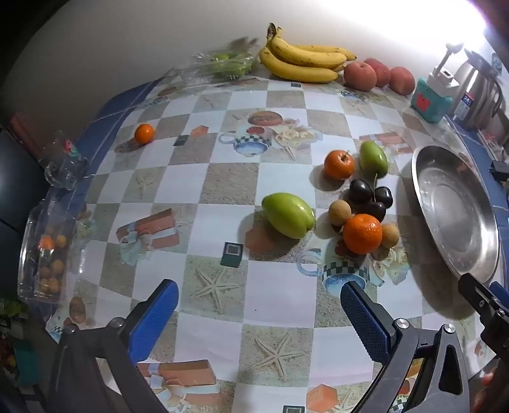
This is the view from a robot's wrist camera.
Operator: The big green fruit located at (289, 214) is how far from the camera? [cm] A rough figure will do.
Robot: Approx. 17cm.
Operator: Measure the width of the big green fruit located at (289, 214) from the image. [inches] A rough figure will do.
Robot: Approx. 2in.
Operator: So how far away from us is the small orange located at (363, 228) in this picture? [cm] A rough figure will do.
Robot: Approx. 16cm.
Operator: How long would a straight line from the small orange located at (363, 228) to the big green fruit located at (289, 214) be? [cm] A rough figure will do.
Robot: Approx. 7cm.
